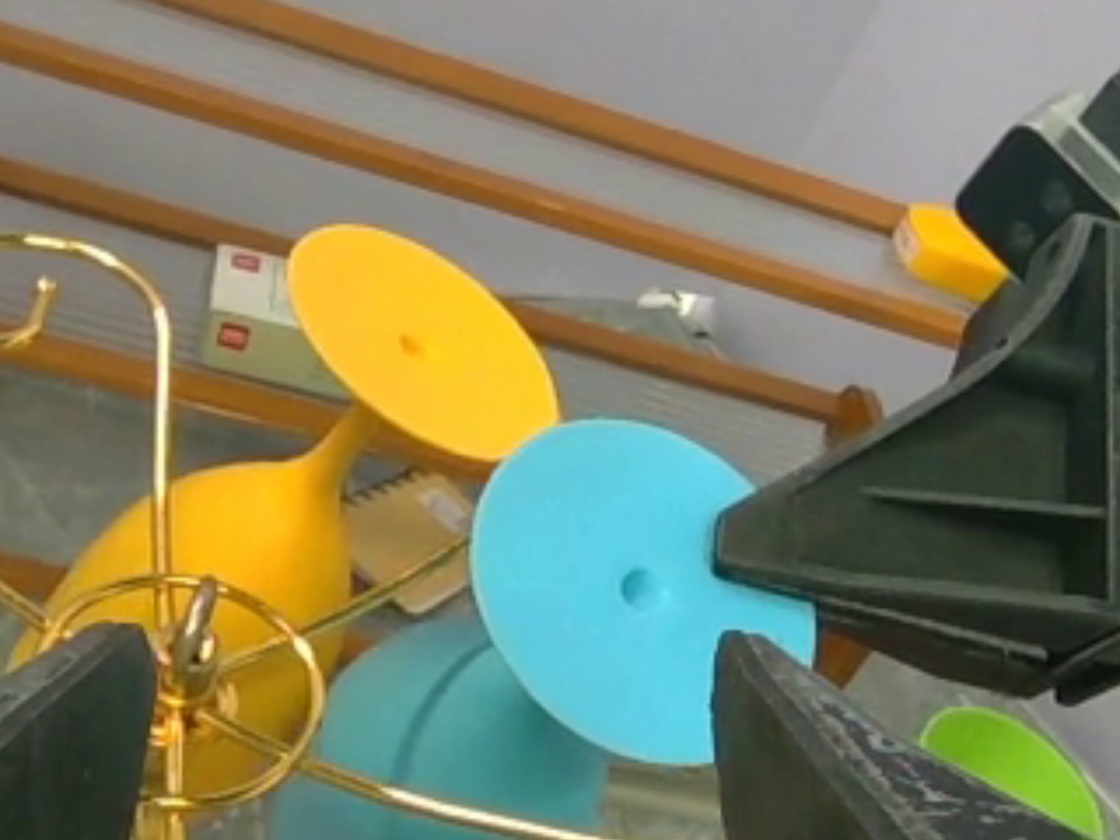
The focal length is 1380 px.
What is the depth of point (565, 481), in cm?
27.4
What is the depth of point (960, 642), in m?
0.290
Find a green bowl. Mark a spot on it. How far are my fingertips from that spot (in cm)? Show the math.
Where the fingertips would meet: at (498, 665), depth ~ 14.9 cm
Green bowl: at (1030, 754), depth ~ 59.6 cm
Forward = object depth - fingertip depth = 59.6 - 14.9 = 44.7 cm
Right of the fingertips ~ 23.6 cm
Down from the fingertips ~ 9.6 cm
Distance = sqrt(forward**2 + right**2 + down**2) = sqrt(44.7**2 + 23.6**2 + 9.6**2) = 51.5 cm
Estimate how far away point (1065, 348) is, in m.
0.298
